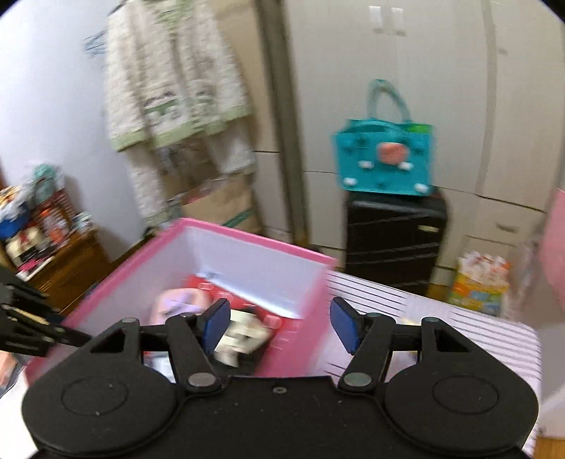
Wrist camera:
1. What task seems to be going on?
The gripper seems to be picking or placing items in the pink open box.
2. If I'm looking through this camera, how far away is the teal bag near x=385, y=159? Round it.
0.69 m
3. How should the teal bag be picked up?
Lift it by its handle at the top.
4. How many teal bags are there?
Just one
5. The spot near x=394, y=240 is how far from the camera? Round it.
0.80 m
